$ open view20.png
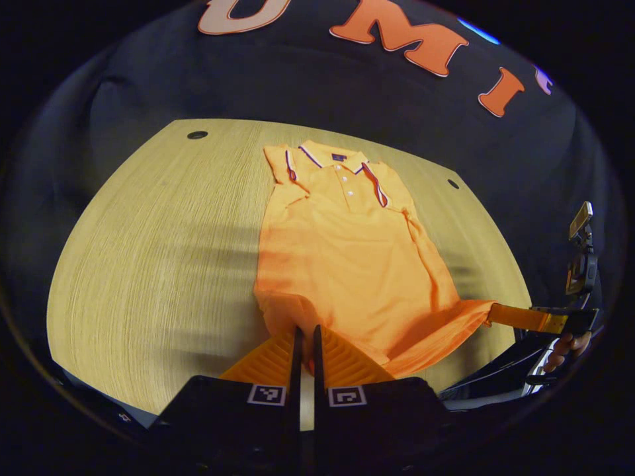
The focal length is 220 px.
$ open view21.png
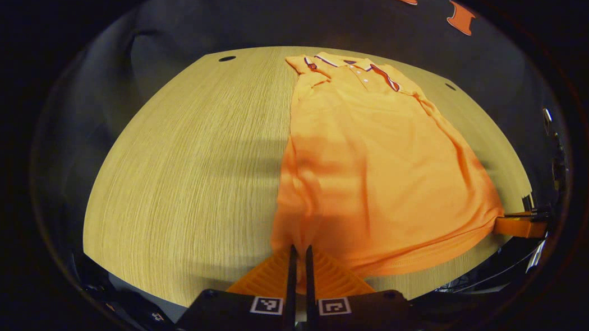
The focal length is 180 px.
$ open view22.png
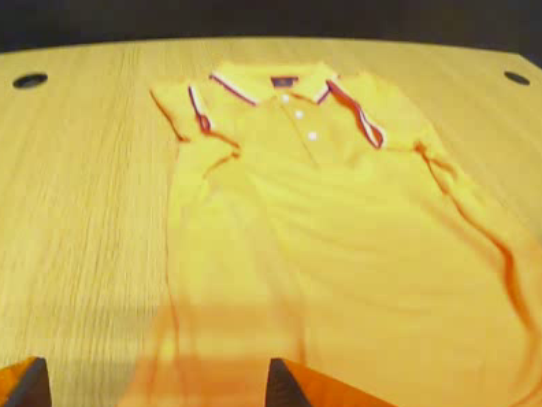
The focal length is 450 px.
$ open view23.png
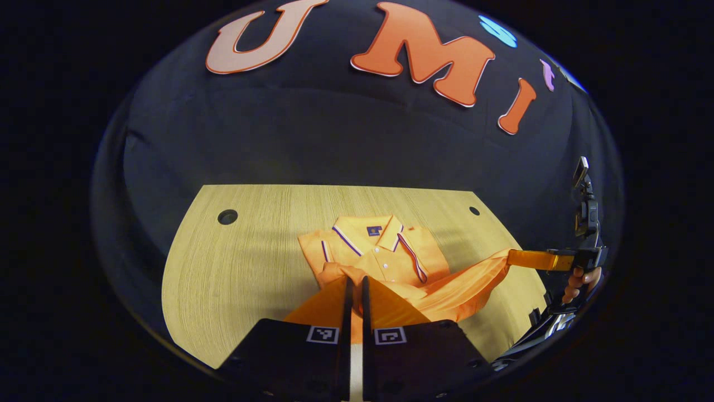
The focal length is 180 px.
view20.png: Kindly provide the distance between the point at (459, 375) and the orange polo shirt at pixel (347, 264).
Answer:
28.9 centimeters.
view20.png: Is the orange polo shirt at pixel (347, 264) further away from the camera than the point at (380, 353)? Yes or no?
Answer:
Yes.
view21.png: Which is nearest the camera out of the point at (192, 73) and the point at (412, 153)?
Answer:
The point at (412, 153).
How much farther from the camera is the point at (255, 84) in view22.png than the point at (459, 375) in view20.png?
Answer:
31.3 centimeters.
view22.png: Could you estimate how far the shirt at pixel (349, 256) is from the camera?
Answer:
30.6 centimeters.
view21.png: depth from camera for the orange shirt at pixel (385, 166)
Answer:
19.1 centimeters.
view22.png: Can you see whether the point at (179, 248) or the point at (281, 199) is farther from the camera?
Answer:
The point at (281, 199).
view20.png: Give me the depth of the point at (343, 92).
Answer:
46.7 centimeters.
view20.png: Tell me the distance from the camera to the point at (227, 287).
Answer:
22.8 centimeters.
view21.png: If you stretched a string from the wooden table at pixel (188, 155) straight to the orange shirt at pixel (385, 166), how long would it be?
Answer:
24.2 centimeters.
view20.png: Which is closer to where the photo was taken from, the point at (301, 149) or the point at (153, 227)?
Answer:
The point at (153, 227).
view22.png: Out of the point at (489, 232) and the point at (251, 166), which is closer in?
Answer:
The point at (489, 232).
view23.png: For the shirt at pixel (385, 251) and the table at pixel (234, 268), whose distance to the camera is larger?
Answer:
The shirt.
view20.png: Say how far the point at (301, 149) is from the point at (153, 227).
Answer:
37.2 centimeters.
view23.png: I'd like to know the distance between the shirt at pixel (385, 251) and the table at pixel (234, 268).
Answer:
32.7 centimeters.
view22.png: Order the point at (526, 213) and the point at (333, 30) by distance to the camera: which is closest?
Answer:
The point at (526, 213).
